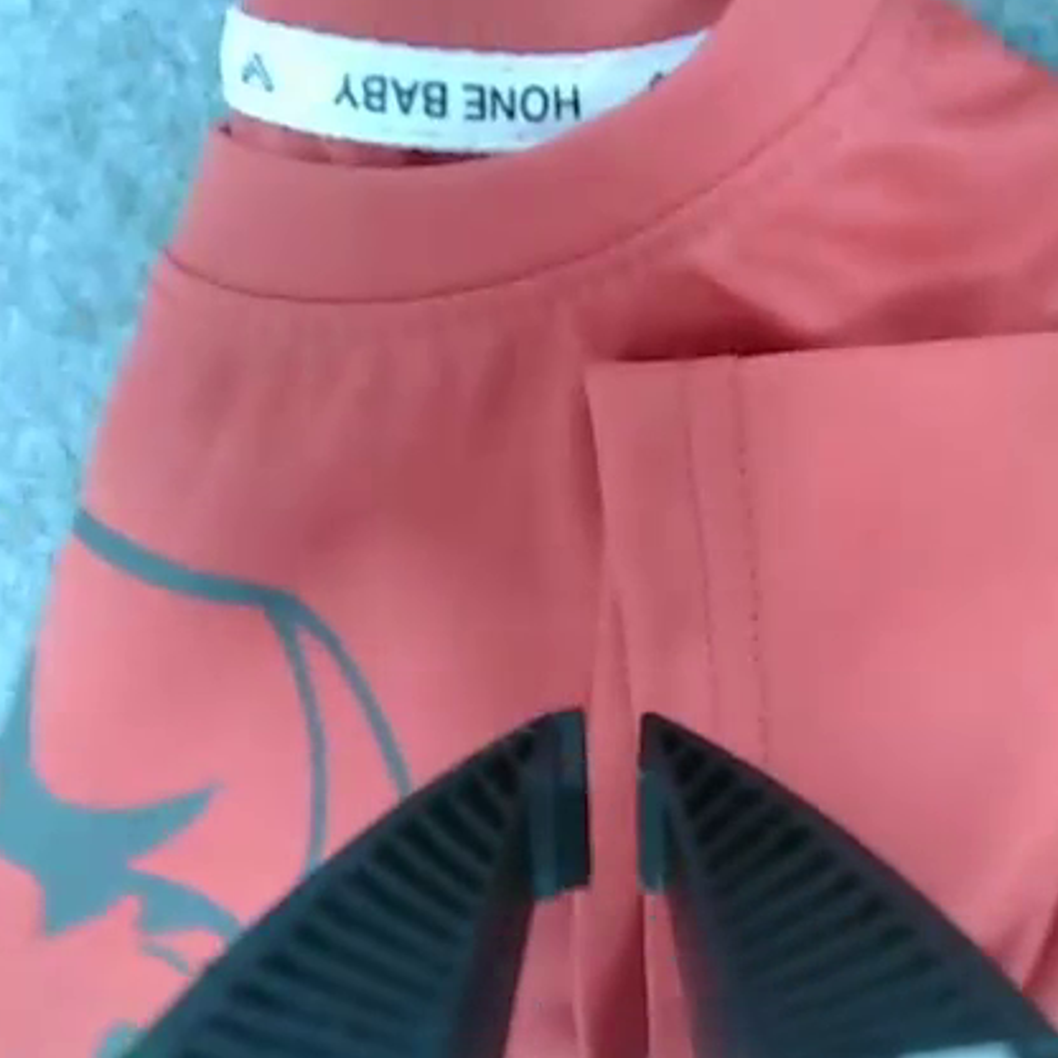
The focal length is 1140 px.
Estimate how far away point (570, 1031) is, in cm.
14.8
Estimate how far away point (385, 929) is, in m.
0.095
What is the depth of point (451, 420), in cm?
14.3
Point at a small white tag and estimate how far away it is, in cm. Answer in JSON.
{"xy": [461, 103], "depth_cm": 12.6}
